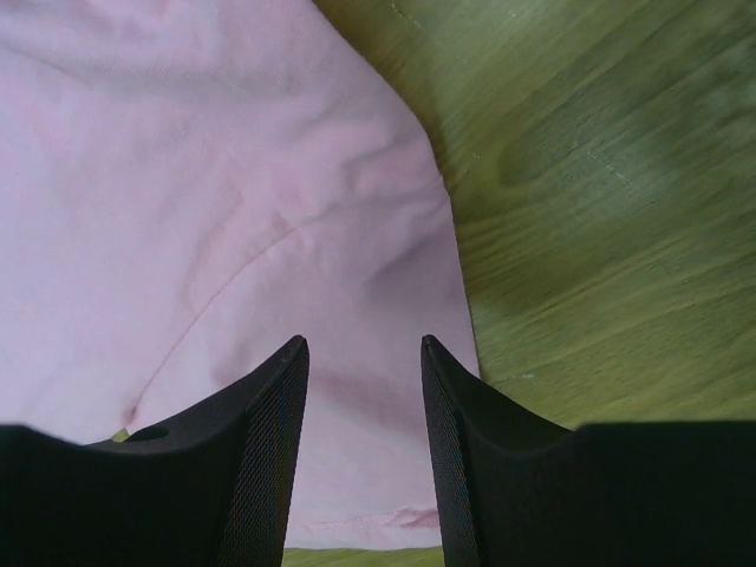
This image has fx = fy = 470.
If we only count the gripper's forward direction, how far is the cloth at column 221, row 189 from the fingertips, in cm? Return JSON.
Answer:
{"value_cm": 5.5}
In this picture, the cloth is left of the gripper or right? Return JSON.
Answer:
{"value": "left"}
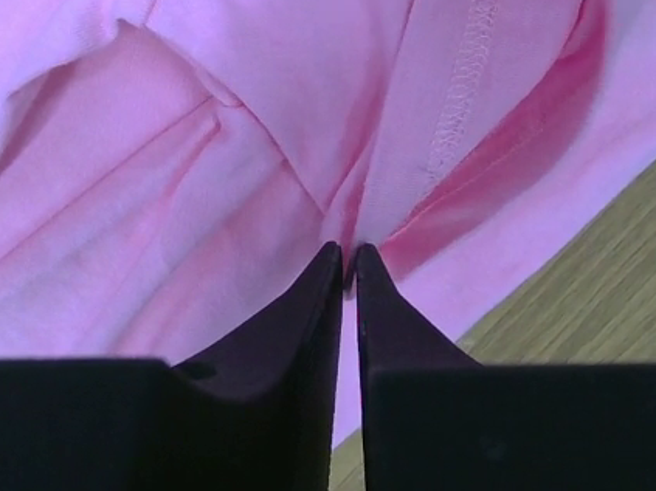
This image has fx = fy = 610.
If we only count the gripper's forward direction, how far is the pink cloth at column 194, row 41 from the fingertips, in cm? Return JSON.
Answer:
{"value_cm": 2.2}
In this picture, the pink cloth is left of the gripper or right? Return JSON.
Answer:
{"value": "left"}
